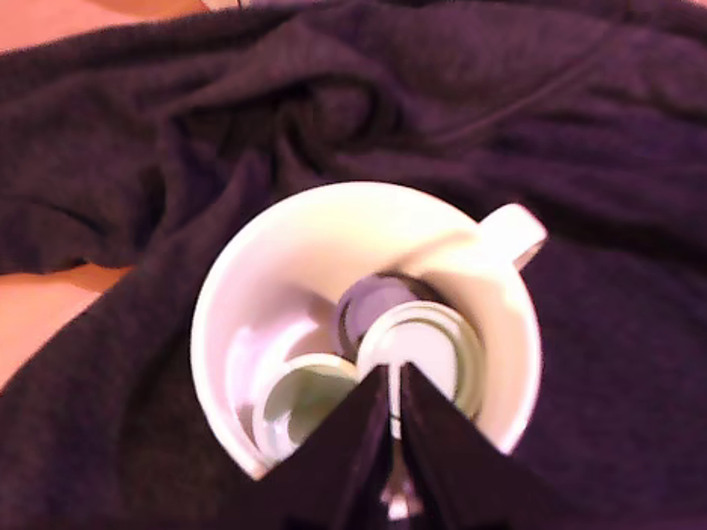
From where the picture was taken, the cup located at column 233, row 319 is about 6.6 inches away.
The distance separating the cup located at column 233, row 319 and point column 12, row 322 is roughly 4.5 inches.
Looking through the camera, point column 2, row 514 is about 8.0 inches away.
